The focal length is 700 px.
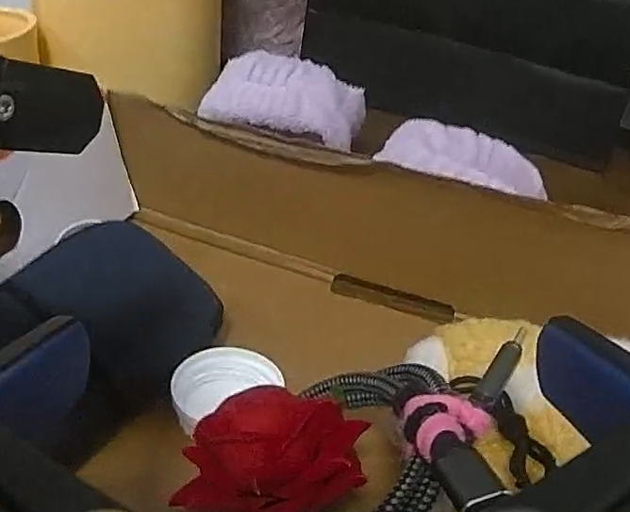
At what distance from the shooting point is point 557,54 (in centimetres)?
45.1

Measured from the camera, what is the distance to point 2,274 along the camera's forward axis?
283 millimetres

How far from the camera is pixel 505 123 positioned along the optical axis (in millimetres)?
490

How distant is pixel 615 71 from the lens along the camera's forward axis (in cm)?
43.5

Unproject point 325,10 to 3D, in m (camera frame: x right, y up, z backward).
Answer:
(0.009, 0.191, -0.529)

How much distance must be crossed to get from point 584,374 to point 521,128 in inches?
15.81

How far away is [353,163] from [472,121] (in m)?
0.231

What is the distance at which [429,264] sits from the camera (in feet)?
1.029

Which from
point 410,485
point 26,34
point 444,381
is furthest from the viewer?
point 26,34

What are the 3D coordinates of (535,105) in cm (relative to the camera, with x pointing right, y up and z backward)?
(15.6, 10.4, -47.4)

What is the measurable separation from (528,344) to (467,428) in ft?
0.190

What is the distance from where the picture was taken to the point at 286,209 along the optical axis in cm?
33.0

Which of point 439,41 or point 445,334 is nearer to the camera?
point 445,334

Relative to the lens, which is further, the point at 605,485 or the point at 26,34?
the point at 26,34

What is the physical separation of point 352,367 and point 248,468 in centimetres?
10.8

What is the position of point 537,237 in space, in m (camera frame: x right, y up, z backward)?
(0.093, 0.006, -0.286)

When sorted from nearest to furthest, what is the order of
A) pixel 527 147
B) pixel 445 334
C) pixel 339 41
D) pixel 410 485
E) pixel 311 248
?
pixel 410 485
pixel 445 334
pixel 311 248
pixel 527 147
pixel 339 41

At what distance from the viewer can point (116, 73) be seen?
0.441m

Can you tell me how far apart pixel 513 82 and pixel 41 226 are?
13.14 inches

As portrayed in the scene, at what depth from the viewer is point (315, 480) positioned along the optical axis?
187mm

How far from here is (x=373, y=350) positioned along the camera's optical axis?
30.1 centimetres

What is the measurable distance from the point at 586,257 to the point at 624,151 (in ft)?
0.850
